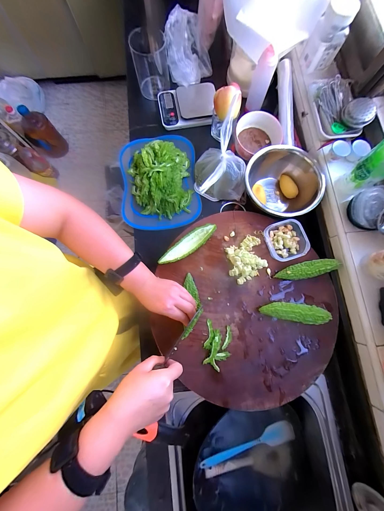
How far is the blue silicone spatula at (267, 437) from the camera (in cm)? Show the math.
Edge pixels: (199, 464), (294, 432)
Physical size ≈ 27.0 cm
Size in the image = √((294 - 199)² + (464 - 432)²) = 100 px
Focal length ≈ 190 px
Depth = focal length × physical size / size in the image = 190 × 27.0 / 100 = 51.3 cm
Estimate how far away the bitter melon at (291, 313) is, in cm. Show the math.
Edge pixels: (259, 308), (332, 319)
Physical size ≈ 16.3 cm
Size in the image = √((332 - 259)² + (319 - 308)²) = 74 px
Depth = focal length × physical size / size in the image = 190 × 16.3 / 74 = 41.9 cm
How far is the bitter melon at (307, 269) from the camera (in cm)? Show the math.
Edge pixels: (273, 276), (341, 264)
Physical size ≈ 15.9 cm
Size in the image = √((341 - 273)² + (276 - 264)²) = 69 px
Depth = focal length × physical size / size in the image = 190 × 15.9 / 69 = 43.8 cm
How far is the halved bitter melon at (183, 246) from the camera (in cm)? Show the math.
Edge pixels: (164, 264), (213, 224)
Physical size ≈ 15.4 cm
Size in the image = √((213 - 164)² + (264 - 224)²) = 63 px
Depth = focal length × physical size / size in the image = 190 × 15.4 / 63 = 46.4 cm
